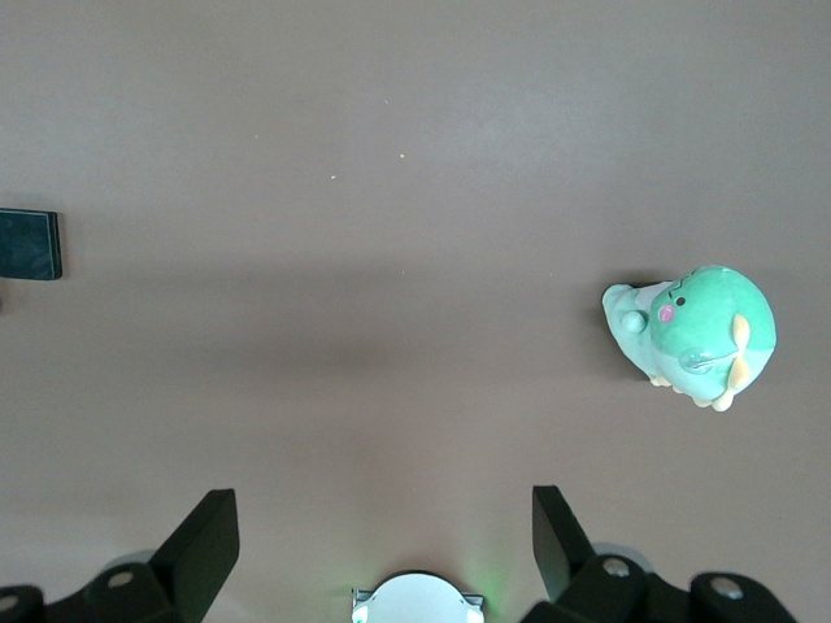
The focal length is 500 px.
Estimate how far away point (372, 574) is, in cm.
71.2
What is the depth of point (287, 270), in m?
0.61
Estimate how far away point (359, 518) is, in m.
0.69
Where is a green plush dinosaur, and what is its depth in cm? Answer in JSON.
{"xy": [695, 338], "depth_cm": 43.9}
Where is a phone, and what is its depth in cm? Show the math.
Pixel: (29, 245)
Edges: (31, 210), (31, 279)
Span in the image = 279 - 210 = 69 px
True span ≈ 8.4 cm
Distance from the camera = focal length * true span / span in the image = 500 * 8.4 / 69 = 60.9 cm
